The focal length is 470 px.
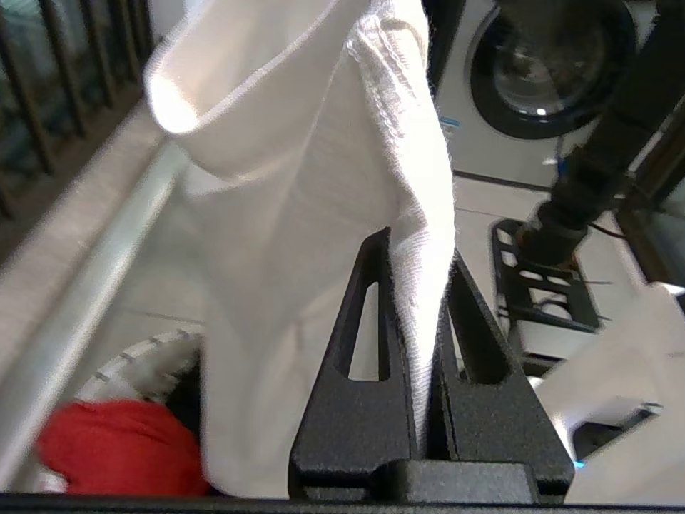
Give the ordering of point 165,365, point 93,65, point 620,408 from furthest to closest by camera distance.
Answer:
point 93,65 > point 165,365 > point 620,408

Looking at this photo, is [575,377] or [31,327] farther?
[31,327]

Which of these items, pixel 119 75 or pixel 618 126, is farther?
pixel 119 75

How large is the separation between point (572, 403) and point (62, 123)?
100.3cm

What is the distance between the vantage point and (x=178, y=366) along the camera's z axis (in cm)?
70.2

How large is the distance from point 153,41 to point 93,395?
0.99 m

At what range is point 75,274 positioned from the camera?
2.719ft

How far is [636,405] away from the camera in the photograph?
0.43 m

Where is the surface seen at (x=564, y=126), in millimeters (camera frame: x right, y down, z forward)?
(718, -423, 1460)

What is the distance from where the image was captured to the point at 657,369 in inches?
14.38

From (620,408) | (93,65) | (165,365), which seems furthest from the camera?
(93,65)

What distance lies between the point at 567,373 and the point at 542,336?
12.3cm

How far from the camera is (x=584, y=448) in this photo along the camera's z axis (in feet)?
1.61

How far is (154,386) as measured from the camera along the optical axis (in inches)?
27.06

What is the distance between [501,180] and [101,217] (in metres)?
1.30

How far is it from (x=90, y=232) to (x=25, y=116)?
0.712 ft

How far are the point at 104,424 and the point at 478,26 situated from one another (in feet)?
4.25

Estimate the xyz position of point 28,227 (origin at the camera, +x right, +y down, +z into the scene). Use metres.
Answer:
(-0.548, -0.051, 0.829)

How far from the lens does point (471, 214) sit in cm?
151.0

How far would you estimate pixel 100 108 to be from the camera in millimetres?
1043

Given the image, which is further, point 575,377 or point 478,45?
point 478,45

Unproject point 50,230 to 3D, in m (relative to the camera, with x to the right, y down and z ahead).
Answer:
(-0.529, -0.048, 0.860)

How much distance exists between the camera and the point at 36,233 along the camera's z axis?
0.84m
